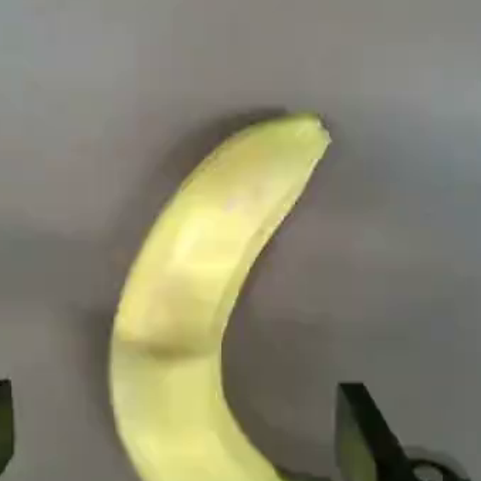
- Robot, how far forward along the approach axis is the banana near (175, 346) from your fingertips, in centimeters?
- 3.6 cm
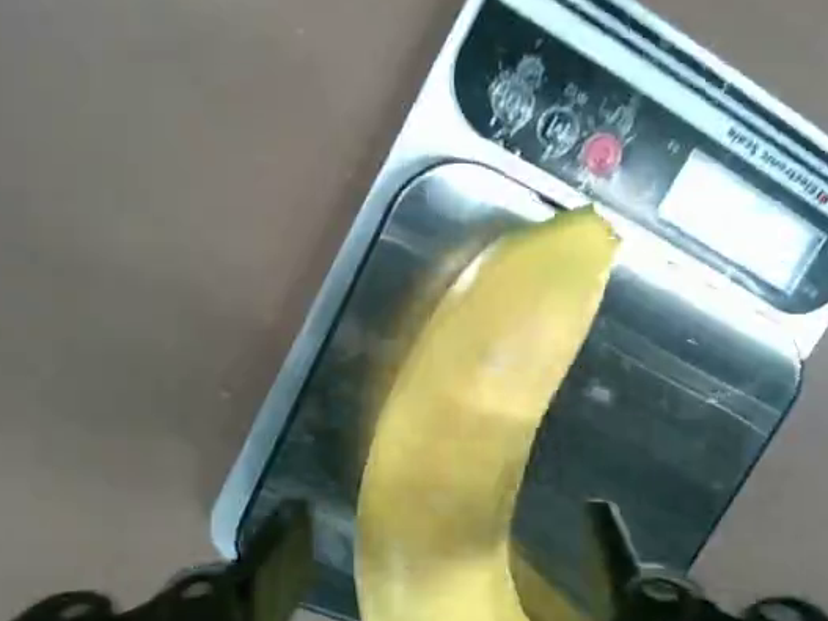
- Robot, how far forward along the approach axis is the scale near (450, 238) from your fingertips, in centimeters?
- 2.5 cm
